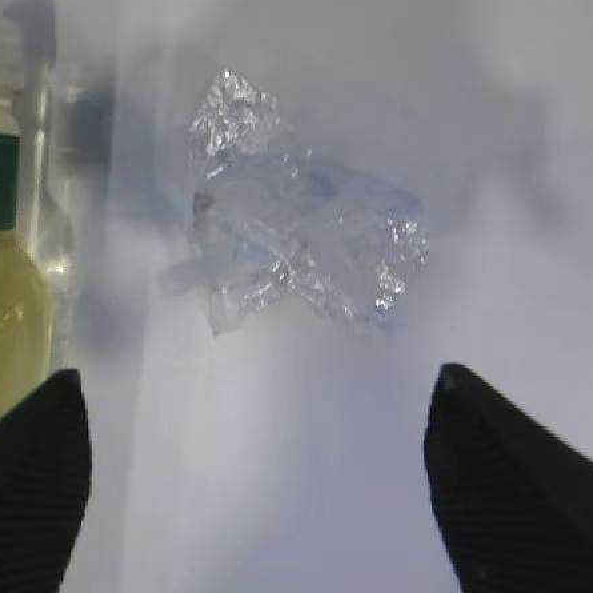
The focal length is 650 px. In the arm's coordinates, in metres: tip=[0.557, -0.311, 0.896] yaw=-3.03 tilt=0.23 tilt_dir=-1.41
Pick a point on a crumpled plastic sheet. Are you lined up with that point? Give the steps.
Crumpled plastic sheet: at (299, 233)
Going straight down, the gripper lands at: (252, 277)
Offset right in the image ≈ 0.014 m
Offset up in the image ≈ 0.012 m
Image right, in the arm's axes = (cos(yaw), sin(yaw)) = (cos(-3.03), sin(-3.03)) = (-0.994, -0.111)
Image up, in the arm's axes = (-sin(yaw), cos(yaw)) = (0.111, -0.994)
Move = offset right · image right + offset up · image up = 0.014 · (-0.994, -0.111) + 0.012 · (0.111, -0.994) = (-0.013, -0.013) m
Target = tip + move = (0.557, -0.311) + (-0.013, -0.013) = (0.544, -0.324) m
Distance to move = √((-0.013)² + (-0.013)²) = 0.018 m
Lined up (within 0.02 m)? 0.018 < 0.02, so yes
